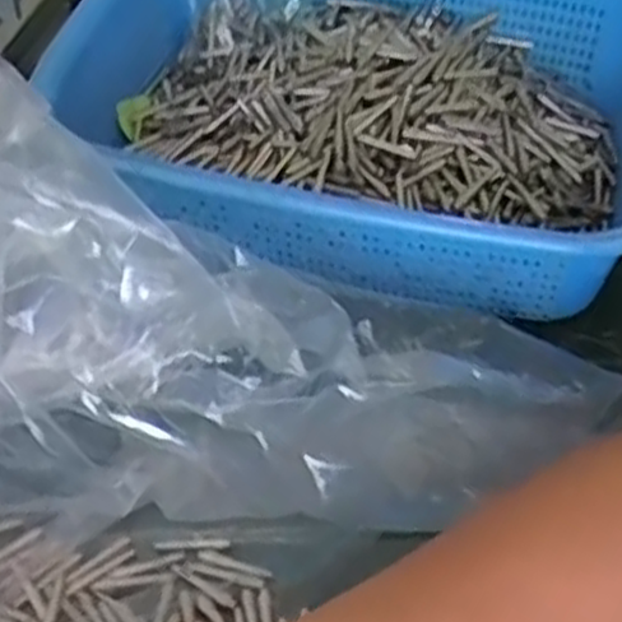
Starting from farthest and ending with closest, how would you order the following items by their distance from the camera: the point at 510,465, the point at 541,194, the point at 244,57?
the point at 244,57 > the point at 541,194 > the point at 510,465

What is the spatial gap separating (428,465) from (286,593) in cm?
8.1

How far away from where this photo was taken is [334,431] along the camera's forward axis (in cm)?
31.6

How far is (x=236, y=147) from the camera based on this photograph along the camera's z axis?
0.48 m

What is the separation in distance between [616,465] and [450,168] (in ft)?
0.63

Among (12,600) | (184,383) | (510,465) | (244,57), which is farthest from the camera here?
(244,57)

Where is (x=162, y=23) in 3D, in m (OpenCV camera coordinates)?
(-0.080, -0.156, 0.537)

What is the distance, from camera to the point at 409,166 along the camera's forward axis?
17.73 inches

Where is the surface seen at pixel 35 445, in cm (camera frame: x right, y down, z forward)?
(-8.6, 4.2, 30.4)

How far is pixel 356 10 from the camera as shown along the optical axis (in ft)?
1.74

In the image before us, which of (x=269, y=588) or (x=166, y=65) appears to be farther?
(x=166, y=65)

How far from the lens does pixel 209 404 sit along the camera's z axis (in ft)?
0.97

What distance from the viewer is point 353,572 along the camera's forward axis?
355 millimetres

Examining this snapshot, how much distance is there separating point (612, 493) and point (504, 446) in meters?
0.09

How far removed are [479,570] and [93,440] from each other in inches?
4.93

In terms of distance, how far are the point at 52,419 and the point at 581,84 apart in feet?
1.15

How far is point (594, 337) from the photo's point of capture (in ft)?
1.44

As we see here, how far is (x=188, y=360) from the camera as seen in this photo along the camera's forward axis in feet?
0.97

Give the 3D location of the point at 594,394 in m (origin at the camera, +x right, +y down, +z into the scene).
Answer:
(0.110, 0.033, 0.375)

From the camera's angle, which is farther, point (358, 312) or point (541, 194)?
point (541, 194)

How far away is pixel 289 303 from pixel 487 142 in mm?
164

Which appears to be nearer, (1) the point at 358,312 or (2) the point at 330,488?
(2) the point at 330,488

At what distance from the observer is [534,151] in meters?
0.48
